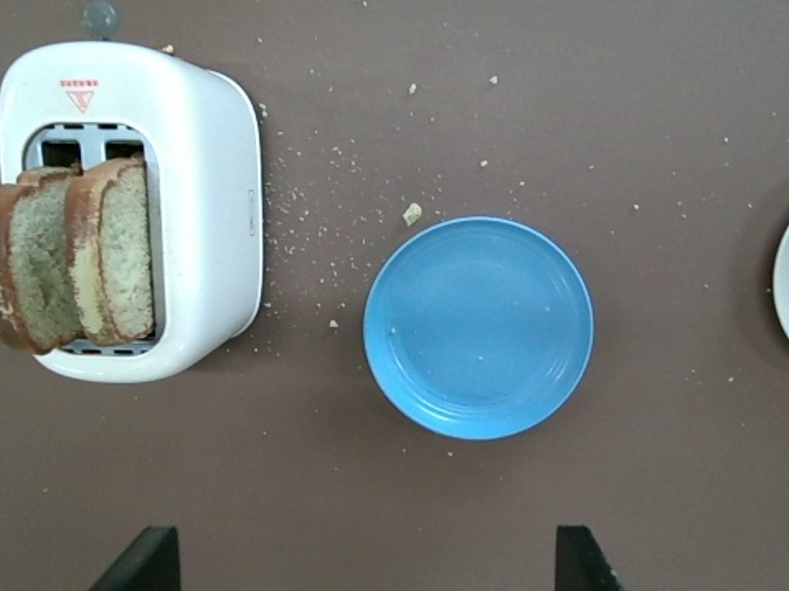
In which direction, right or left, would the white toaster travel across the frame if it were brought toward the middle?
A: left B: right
B
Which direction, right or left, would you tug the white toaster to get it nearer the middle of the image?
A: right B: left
A
